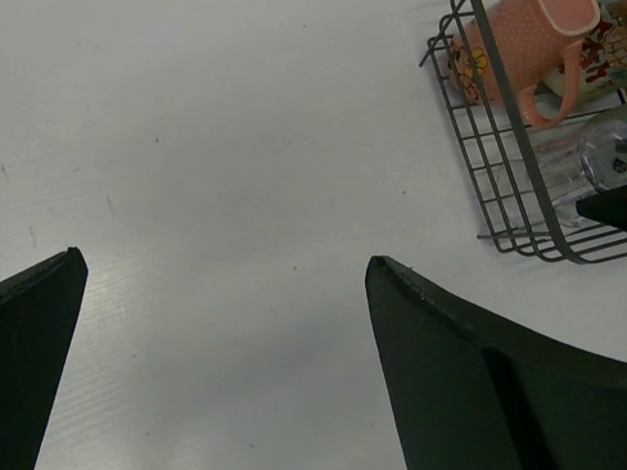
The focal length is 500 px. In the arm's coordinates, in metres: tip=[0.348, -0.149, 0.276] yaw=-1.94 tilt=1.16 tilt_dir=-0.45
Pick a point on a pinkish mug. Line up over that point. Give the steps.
Pinkish mug: at (535, 35)
Where the gripper would land: (178, 314)
Offset right in the picture: about 0.253 m
Offset up in the picture: about 0.204 m
Picture right, in the arm's axes = (cos(yaw), sin(yaw)) = (cos(-1.94), sin(-1.94)) = (-0.361, -0.933)
Picture up, in the arm's axes = (-sin(yaw), cos(yaw)) = (0.933, -0.361)
Move = offset right * picture right + offset up * picture up = 0.253 * (-0.361, -0.933) + 0.204 * (0.933, -0.361) = (0.099, -0.310) m
Goal = tip + move = (0.348, -0.149) + (0.099, -0.310) = (0.447, -0.459) m
Length of the move = sqrt(0.099^2 + (-0.310)^2) = 0.325 m
Lined up to begin with (within 0.02 m)? 0.325 >= 0.02, so no
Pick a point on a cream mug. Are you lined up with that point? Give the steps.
Cream mug: at (625, 39)
Where the gripper would land: (178, 314)
Offset right in the picture: about 0.342 m
Offset up in the picture: about 0.216 m
Picture right, in the arm's axes = (cos(yaw), sin(yaw)) = (cos(-1.94), sin(-1.94)) = (-0.361, -0.933)
Picture up, in the arm's axes = (-sin(yaw), cos(yaw)) = (0.933, -0.361)
Move = offset right * picture right + offset up * picture up = 0.342 * (-0.361, -0.933) + 0.216 * (0.933, -0.361) = (0.078, -0.397) m
Goal = tip + move = (0.348, -0.149) + (0.078, -0.397) = (0.426, -0.546) m
Length of the move = sqrt(0.078^2 + (-0.397)^2) = 0.405 m
Lined up (within 0.02 m)? 0.405 >= 0.02, so no
